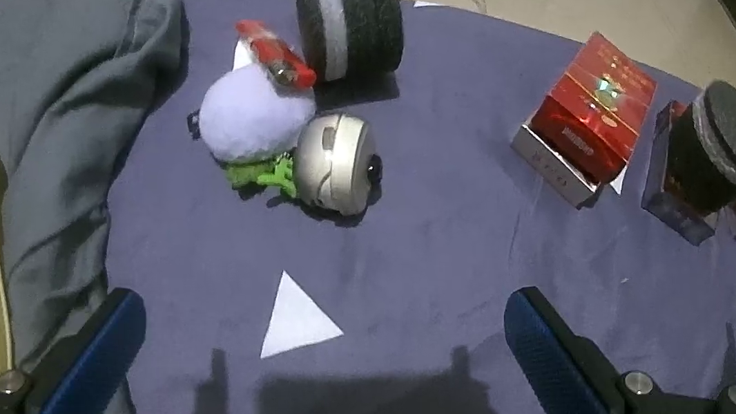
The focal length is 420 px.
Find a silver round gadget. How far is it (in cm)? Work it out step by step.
Pixel: (333, 164)
Edge pixels: (322, 208), (351, 115)
Size in pixels = √((351 - 322)² + (208 - 115)²) = 97 px
Real size ≈ 4.5 cm
Distance = focal length · real size / size in pixels = 420 · 4.5 / 97 = 19.5 cm
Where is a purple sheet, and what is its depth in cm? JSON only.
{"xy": [398, 240], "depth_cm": 20.5}
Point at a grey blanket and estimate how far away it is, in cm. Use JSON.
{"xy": [52, 61], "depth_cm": 20.1}
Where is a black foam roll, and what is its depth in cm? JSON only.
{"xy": [353, 26], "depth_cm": 20.2}
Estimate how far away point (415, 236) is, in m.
0.206
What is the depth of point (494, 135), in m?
0.232
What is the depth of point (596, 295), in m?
0.184
